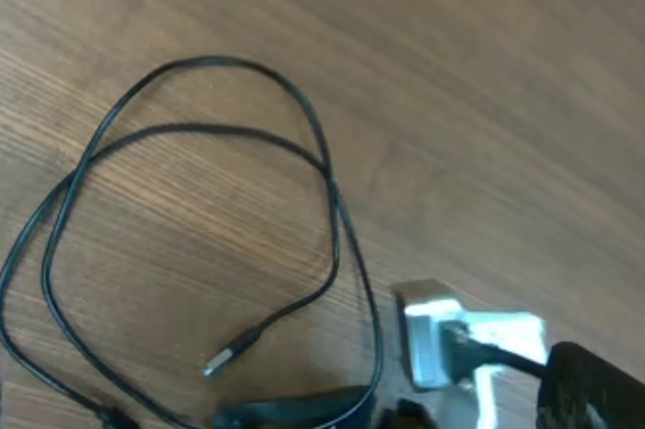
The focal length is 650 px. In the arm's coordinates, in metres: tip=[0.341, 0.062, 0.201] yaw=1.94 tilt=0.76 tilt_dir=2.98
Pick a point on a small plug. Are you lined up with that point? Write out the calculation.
Small plug: at (247, 338)
Going straight down, the gripper lands at: (63, 290)
Error right in the image: about 0.089 m
Error up in the image: about -0.024 m
Image right, in the arm's axes = (cos(yaw), sin(yaw)) = (cos(1.94), sin(1.94)) = (-0.361, 0.933)
Image up, in the arm's axes = (-sin(yaw), cos(yaw)) = (-0.933, -0.361)
Move = error right * image right + error up * image up = 0.089 * (-0.361, 0.933) + (-0.024) * (-0.933, -0.361) = (-0.010, 0.092) m
New position = tip + move = (0.341, 0.062) + (-0.010, 0.092) = (0.331, 0.154) m
Length of the move = sqrt((-0.010)^2 + 0.092^2) = 0.093 m
Lined up (within 0.02 m)? 0.093 >= 0.02, so no
